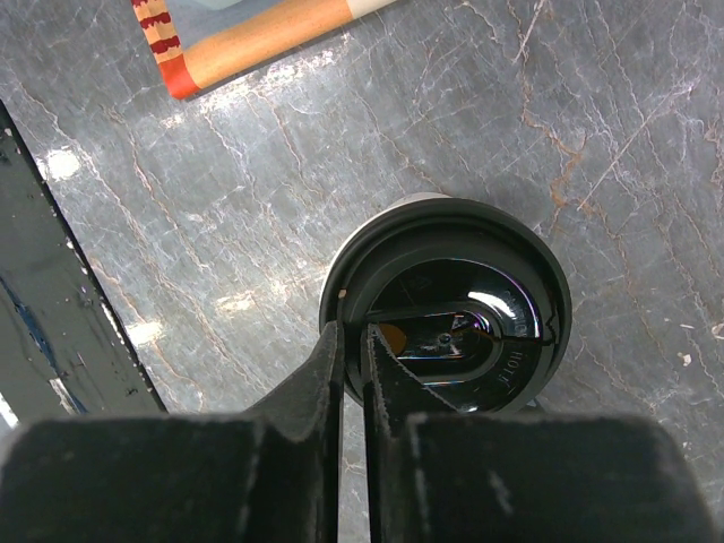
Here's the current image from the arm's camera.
- the surface at (444, 334) depth (from camera): 149 millimeters
- the surface at (197, 341) depth estimate: 305 millimeters
- range the surface at (498, 77) to the surface at (444, 334): 160 millimeters
- depth at the surface at (640, 253): 257 millimeters
- the surface at (498, 77) depth: 236 millimeters
- depth to the surface at (379, 82): 242 millimeters
- the surface at (92, 163) depth from viewpoint: 273 millimeters
